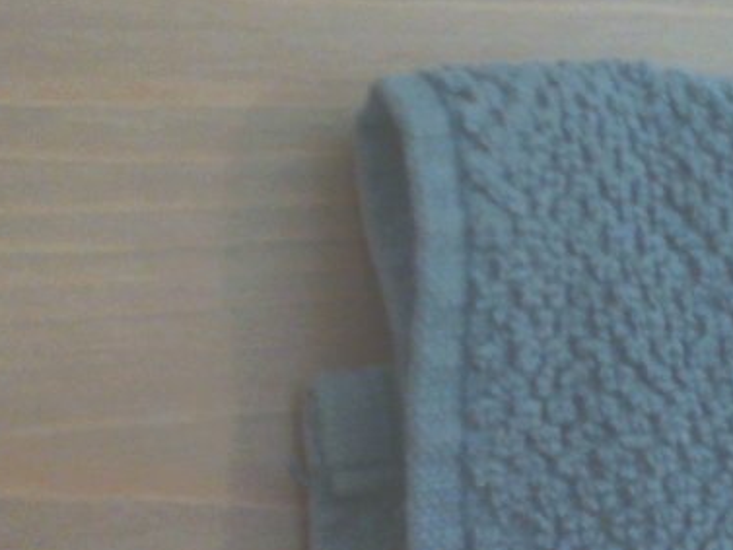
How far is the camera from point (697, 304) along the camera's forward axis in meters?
0.16

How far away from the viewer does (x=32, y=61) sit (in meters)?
0.16

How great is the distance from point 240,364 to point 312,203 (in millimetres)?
25

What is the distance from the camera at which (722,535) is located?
0.483ft

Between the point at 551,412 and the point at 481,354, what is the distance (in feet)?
0.04

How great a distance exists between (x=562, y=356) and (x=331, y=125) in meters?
0.05

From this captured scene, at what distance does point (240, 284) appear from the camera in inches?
6.19

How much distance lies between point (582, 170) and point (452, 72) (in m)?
0.02

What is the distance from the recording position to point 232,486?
0.15 metres

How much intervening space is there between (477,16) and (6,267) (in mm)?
77

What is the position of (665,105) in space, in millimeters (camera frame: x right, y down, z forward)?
(42, -24, 164)

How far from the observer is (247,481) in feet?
0.50

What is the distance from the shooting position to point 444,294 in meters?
0.14

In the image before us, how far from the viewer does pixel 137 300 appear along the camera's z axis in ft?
0.50

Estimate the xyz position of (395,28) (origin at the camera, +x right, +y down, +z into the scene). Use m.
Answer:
(0.004, -0.036, 0.173)

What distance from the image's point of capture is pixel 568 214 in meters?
0.15

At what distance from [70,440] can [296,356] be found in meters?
0.03

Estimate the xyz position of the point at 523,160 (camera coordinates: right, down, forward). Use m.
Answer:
(0.020, -0.015, 0.153)
